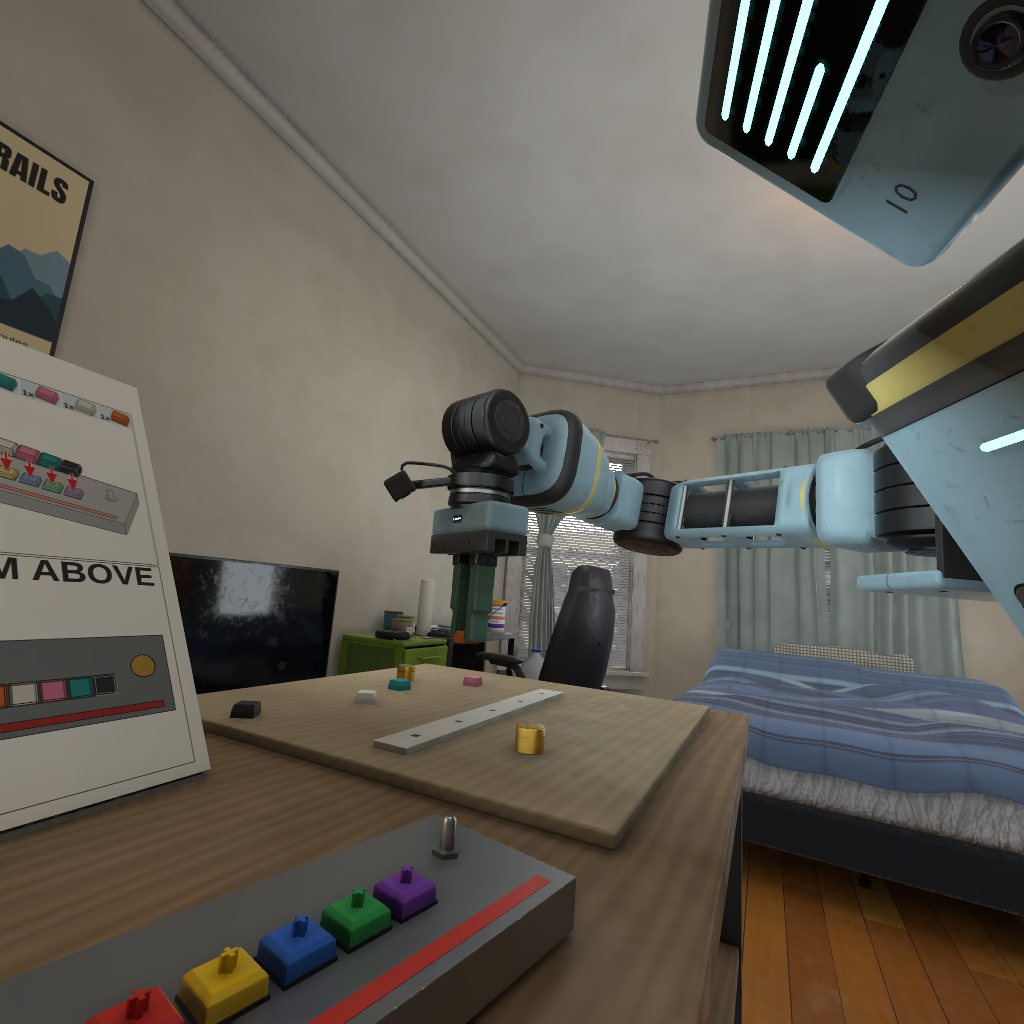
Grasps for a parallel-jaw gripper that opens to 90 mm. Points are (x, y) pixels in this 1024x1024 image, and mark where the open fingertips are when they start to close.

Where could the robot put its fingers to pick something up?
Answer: [[263, 923], [336, 984]]

